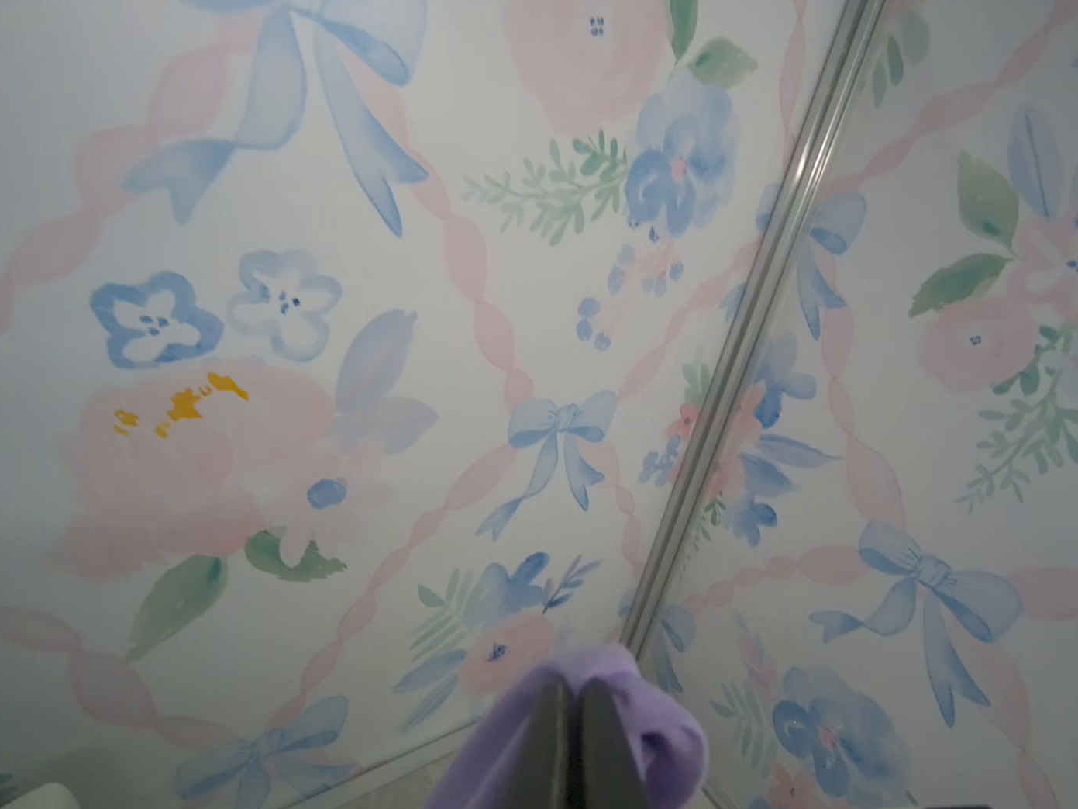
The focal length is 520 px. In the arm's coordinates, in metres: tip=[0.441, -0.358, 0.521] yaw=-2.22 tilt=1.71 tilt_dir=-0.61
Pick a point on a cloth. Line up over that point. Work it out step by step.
Cloth: pixel (671, 738)
Going straight down, the gripper lands at: (570, 710)
Gap right in the image ~ 0.011 m
Gap up in the image ~ -0.015 m
Image right, in the arm's axes = (cos(yaw), sin(yaw)) = (cos(-2.22), sin(-2.22)) = (-0.605, -0.797)
Image up, in the arm's axes = (-sin(yaw), cos(yaw)) = (0.797, -0.605)
Move = gap right * image right + gap up * image up = 0.011 * (-0.605, -0.797) + (-0.015) * (0.797, -0.605) = (-0.019, 0.000) m
New position = tip + move = (0.441, -0.358) + (-0.019, 0.000) = (0.422, -0.358) m
Distance to move = sqrt((-0.019)**2 + 0.000**2) = 0.019 m
Lined up already (within 0.02 m)? 0.019 < 0.02, so yes
